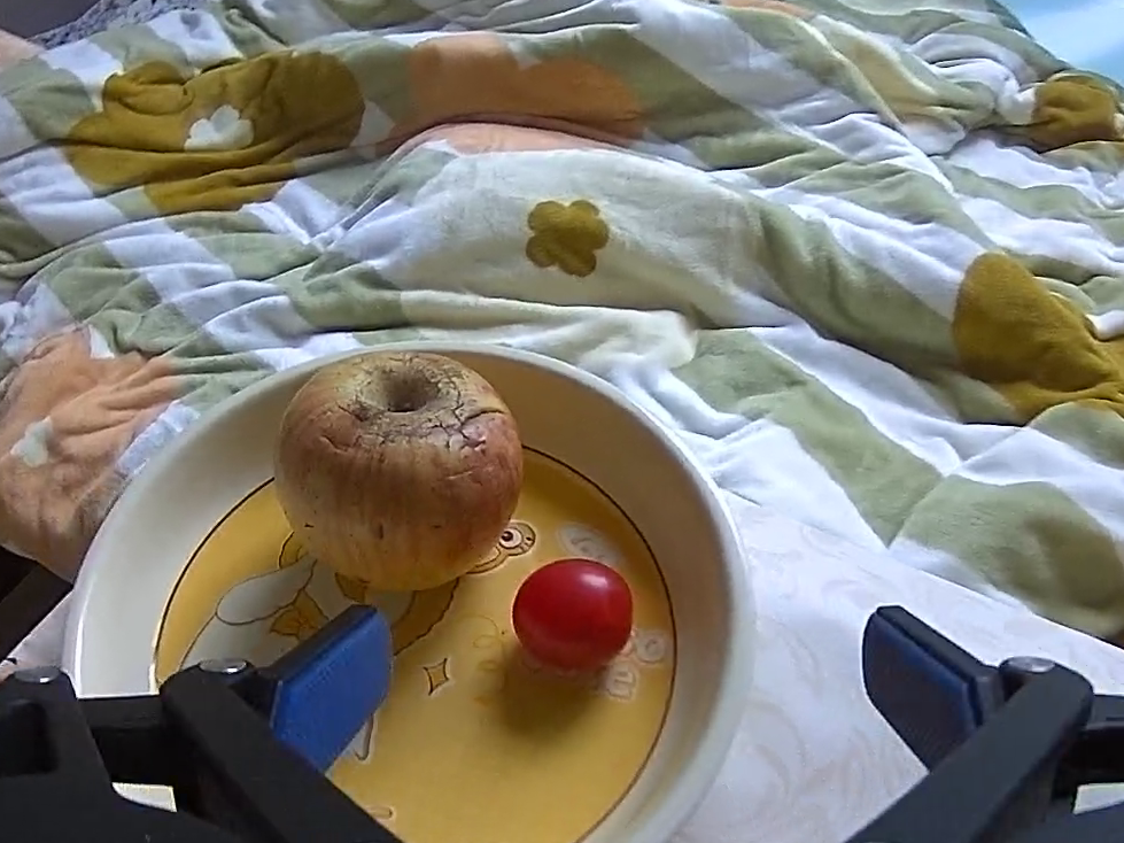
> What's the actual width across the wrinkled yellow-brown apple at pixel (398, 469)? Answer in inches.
2.7in.
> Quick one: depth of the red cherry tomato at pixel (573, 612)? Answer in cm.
22.1cm.
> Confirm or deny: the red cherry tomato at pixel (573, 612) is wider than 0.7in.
Yes.
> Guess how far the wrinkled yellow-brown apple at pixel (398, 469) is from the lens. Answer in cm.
20.8cm.
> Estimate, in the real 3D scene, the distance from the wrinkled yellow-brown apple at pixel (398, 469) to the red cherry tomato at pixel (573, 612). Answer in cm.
5.9cm.
